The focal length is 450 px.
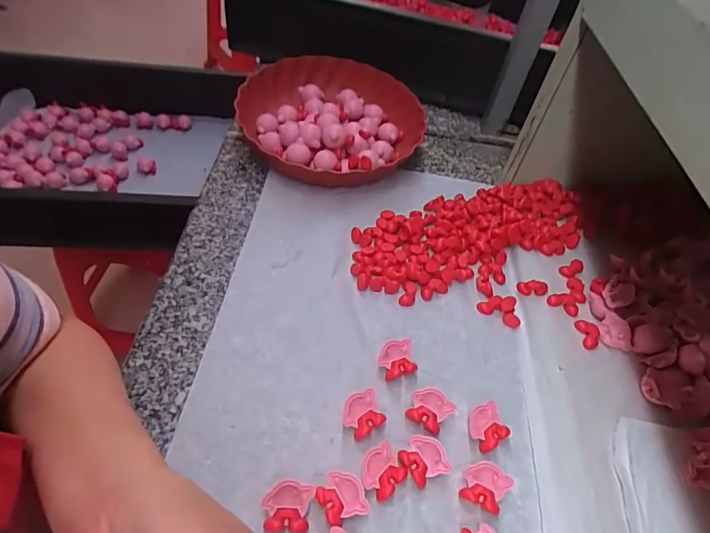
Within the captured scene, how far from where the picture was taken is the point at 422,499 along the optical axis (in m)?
0.35

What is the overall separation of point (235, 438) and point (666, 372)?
39.8 cm

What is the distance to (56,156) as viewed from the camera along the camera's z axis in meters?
0.87

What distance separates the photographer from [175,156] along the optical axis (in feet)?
3.03

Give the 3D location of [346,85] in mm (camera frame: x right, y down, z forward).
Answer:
(-13, -273, 680)

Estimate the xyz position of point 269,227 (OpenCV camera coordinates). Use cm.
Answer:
(-9.8, -4.4, 51.3)

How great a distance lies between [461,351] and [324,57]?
0.48 metres

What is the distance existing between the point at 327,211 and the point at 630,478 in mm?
394

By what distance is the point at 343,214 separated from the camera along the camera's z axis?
54.1 cm

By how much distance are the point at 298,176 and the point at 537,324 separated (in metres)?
0.32

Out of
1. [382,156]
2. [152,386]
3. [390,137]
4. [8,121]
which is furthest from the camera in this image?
[8,121]

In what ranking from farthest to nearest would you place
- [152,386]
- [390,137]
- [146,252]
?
[146,252]
[390,137]
[152,386]

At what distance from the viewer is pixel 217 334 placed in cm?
42.3

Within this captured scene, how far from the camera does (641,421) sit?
1.290 feet

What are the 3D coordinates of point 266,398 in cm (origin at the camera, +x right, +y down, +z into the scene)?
(-7.6, 11.3, 38.5)

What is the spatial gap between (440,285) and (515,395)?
13.2 centimetres

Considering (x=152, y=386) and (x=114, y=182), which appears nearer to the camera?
(x=152, y=386)

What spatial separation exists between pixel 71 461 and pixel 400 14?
634mm

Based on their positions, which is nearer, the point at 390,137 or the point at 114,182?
the point at 390,137

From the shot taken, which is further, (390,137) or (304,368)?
(390,137)

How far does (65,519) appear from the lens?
0.21 m

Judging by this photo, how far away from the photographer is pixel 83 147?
89.2 cm

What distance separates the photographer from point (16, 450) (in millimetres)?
234
